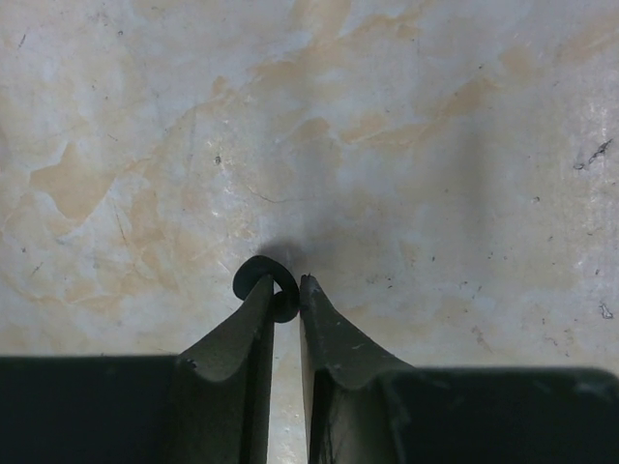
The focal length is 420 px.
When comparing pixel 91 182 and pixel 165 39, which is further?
pixel 91 182

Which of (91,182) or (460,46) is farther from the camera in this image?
(91,182)

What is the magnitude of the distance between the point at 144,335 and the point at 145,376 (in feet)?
0.555

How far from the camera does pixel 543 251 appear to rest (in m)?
0.139

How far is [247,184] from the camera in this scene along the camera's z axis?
0.504 ft

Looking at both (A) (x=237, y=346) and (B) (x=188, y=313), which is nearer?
(A) (x=237, y=346)

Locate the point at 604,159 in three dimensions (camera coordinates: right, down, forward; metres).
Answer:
(0.087, -0.021, 0.127)

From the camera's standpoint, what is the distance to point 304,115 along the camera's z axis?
5.58 inches

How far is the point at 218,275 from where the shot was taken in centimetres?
16.8

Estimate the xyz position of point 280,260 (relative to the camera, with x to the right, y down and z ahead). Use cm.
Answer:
(-1.1, 1.1, 16.0)

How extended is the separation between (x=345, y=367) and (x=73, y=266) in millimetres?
159

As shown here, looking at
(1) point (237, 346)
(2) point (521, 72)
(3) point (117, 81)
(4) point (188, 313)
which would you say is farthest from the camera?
(4) point (188, 313)

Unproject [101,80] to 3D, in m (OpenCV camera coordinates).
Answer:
(-0.079, -0.057, 0.153)

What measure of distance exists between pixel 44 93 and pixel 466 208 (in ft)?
0.544

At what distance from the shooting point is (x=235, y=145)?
15.0 cm

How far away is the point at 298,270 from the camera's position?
0.524 feet

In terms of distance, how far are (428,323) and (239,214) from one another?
81 millimetres

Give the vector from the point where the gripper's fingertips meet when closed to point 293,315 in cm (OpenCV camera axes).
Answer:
(0.2, 1.3, 1.1)

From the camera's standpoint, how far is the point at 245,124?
147 mm

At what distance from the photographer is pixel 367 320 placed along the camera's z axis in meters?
0.160

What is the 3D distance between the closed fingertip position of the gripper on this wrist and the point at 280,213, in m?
0.027

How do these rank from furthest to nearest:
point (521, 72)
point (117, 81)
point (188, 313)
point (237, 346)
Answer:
point (188, 313), point (117, 81), point (521, 72), point (237, 346)

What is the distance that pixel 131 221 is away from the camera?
169 millimetres

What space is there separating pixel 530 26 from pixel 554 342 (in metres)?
0.102

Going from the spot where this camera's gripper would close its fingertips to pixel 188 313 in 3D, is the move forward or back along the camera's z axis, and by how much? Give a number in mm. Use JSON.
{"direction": "forward", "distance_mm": 28}

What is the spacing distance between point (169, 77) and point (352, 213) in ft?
0.268

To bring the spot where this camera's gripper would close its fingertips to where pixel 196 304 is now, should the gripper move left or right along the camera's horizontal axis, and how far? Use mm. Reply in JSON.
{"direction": "left", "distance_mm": 40}
